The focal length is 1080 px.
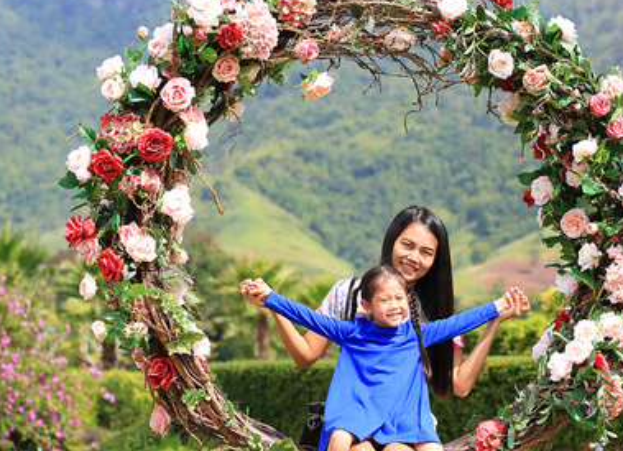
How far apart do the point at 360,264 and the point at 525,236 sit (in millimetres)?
8085

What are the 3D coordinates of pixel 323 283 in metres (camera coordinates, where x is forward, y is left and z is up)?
(17.48, -0.19, -0.95)

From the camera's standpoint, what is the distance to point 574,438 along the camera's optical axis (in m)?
11.6

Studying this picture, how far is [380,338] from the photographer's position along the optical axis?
4494 millimetres

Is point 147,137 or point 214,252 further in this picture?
point 214,252

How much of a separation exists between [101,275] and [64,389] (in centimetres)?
815

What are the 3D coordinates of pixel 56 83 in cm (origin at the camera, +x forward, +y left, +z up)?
(7325, 1700, 948)

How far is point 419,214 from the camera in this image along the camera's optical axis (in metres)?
4.70

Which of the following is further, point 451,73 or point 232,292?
point 232,292

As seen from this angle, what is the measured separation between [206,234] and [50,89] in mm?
43901

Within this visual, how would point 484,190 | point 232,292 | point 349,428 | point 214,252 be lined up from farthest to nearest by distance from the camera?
point 484,190 > point 214,252 > point 232,292 > point 349,428

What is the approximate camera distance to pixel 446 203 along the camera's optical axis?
5454 centimetres

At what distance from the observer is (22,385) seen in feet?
38.8

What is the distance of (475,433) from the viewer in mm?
4581

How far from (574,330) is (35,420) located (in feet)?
28.3

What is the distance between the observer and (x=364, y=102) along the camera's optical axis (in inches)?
2585

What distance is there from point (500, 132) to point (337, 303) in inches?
2117

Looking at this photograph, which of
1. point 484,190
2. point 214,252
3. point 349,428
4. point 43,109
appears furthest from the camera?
point 43,109

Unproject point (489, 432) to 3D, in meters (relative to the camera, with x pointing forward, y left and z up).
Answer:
(4.53, -0.75, -0.88)

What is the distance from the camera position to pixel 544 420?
15.0ft

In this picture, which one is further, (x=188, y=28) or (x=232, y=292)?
(x=232, y=292)

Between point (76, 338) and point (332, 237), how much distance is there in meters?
34.1

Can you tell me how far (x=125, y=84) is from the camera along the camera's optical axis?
15.2ft
